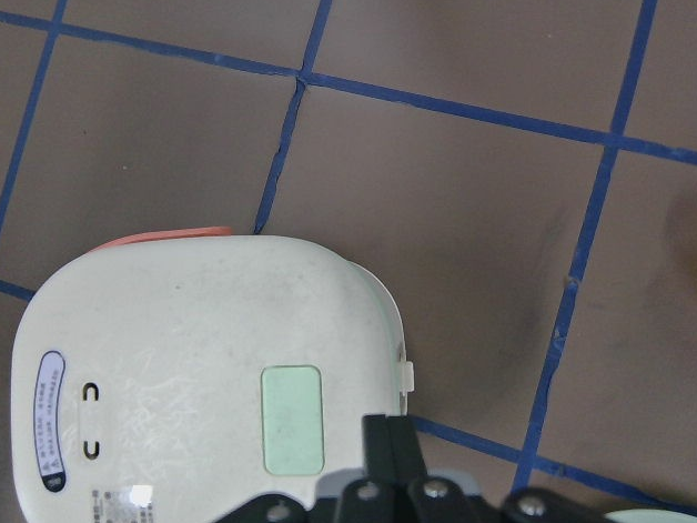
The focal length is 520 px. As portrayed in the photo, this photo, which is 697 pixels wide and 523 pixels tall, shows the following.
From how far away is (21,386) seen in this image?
238 mm

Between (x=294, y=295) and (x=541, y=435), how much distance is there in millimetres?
248

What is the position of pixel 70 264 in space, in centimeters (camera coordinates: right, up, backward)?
(-13.5, -0.2, -25.1)

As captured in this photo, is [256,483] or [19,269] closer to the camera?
[256,483]

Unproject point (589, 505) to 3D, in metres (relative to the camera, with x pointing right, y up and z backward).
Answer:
(0.170, -0.172, -0.362)

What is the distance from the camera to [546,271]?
37.8 centimetres

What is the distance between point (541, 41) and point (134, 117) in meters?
0.340

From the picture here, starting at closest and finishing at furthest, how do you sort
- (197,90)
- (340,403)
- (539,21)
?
(340,403) → (539,21) → (197,90)

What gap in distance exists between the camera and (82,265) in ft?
0.801

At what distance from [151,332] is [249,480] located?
0.249ft

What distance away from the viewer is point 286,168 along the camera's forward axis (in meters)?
0.421

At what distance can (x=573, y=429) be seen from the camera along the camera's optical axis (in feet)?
1.206

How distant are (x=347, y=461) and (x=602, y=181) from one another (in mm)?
282

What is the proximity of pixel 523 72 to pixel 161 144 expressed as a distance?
301mm

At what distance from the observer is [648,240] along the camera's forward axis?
36.6 centimetres

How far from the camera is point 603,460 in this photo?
1.189ft

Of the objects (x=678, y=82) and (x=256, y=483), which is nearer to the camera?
(x=256, y=483)

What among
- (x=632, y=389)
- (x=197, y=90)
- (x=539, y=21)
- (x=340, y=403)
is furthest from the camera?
(x=197, y=90)

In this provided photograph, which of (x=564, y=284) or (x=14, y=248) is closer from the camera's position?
(x=564, y=284)

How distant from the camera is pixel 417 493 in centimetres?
11.3

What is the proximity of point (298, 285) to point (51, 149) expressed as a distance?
364mm

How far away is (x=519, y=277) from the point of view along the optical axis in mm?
381

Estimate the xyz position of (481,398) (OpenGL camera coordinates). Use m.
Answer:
(0.098, -0.101, -0.381)
